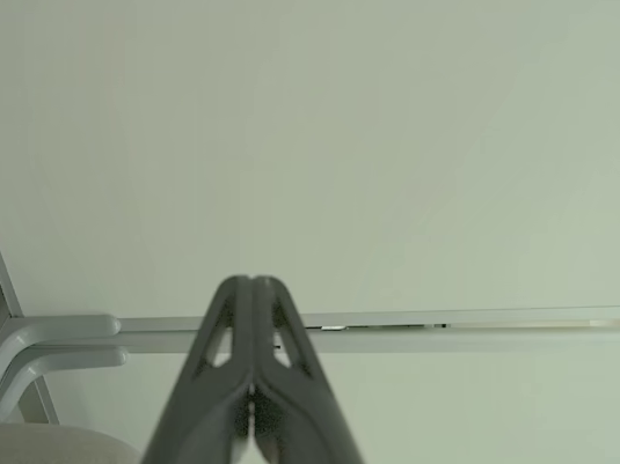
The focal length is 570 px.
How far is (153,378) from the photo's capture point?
3.107 ft

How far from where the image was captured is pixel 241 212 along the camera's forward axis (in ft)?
2.613

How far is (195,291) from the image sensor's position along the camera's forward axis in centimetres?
86.1

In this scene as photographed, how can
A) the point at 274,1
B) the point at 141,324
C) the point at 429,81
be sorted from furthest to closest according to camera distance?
1. the point at 141,324
2. the point at 429,81
3. the point at 274,1

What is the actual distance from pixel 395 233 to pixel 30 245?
0.537 metres

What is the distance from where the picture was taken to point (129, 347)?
90.8 centimetres

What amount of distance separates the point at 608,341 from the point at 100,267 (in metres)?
0.813

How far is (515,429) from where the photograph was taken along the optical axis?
1.056 metres

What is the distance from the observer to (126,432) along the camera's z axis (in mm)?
1013

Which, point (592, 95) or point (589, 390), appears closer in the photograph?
point (592, 95)

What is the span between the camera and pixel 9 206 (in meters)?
0.766

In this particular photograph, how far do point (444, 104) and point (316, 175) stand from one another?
0.179m

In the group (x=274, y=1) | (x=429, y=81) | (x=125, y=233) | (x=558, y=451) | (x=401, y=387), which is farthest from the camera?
(x=558, y=451)

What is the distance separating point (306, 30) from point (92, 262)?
0.451 metres

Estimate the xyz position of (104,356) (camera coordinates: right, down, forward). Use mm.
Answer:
(-342, 209, 904)

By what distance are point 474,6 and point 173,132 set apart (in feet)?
1.259

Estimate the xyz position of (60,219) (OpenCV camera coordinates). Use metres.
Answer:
(-0.358, -0.020, 0.781)

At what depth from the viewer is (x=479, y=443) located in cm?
106.9

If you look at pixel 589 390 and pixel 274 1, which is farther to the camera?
pixel 589 390

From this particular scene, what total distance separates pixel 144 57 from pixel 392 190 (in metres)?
0.366

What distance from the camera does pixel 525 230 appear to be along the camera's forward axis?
2.744 ft

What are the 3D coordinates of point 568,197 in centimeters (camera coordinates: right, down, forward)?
(34.5, -4.6, 81.1)

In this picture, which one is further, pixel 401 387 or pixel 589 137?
pixel 401 387
